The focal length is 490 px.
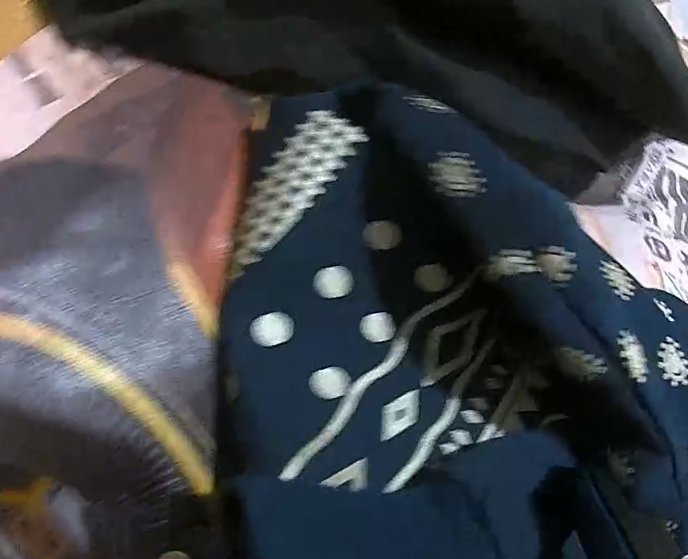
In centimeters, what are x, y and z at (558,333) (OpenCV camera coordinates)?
(4.4, 1.1, 9.4)

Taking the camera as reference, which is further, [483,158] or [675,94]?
[675,94]

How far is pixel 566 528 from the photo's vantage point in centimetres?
8.9

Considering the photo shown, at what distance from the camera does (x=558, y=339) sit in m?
0.094

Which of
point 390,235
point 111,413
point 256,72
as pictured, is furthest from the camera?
point 256,72

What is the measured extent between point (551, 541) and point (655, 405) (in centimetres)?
4.0

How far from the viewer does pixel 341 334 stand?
104 mm

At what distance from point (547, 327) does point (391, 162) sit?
0.167 feet

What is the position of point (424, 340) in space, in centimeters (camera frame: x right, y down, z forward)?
(1.8, 1.4, 11.0)

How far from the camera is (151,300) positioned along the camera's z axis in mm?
100

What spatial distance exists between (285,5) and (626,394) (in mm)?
132

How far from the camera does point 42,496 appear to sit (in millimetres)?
77

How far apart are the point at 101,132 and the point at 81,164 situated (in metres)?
0.012

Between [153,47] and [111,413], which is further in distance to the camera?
[153,47]

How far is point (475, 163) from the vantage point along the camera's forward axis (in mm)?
101

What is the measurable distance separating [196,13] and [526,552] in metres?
0.160

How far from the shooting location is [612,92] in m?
0.131

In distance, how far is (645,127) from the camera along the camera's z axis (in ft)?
0.485

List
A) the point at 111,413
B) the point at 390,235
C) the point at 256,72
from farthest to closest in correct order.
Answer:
the point at 256,72 → the point at 390,235 → the point at 111,413

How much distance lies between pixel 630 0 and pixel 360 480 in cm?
15.8

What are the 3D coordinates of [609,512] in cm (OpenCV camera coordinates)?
(5.0, 4.4, 7.6)

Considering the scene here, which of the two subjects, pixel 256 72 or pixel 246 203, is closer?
pixel 246 203

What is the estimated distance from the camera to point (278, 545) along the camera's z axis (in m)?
0.079
